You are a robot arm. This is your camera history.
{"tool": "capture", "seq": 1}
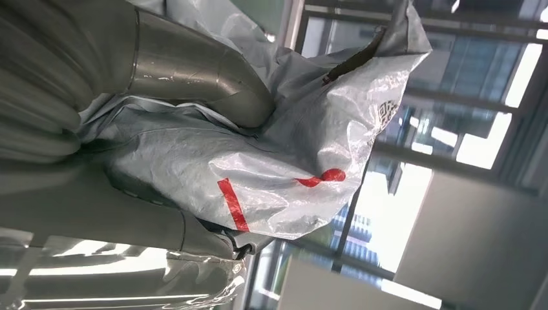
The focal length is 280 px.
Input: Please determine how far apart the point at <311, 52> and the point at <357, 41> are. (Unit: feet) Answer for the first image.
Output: 1.4 feet
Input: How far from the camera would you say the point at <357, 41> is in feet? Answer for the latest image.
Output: 8.5 feet
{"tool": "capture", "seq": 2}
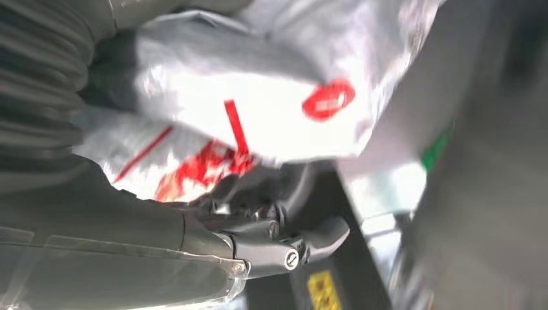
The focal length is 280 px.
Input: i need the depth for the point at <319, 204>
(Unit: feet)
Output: 1.1 feet
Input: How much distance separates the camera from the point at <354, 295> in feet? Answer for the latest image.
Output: 0.9 feet
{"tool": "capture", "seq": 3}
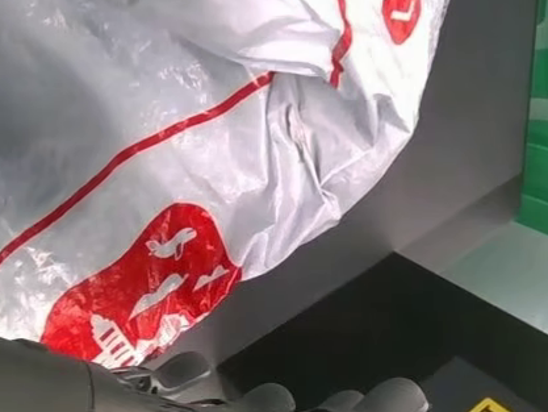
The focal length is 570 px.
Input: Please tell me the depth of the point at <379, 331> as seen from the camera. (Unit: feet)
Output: 1.1 feet
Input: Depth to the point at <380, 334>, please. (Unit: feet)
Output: 1.1 feet
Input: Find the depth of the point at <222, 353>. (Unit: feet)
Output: 1.0 feet
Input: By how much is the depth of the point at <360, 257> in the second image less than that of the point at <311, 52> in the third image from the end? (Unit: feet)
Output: 8.0 feet
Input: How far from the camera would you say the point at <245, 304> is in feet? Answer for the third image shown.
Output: 1.0 feet
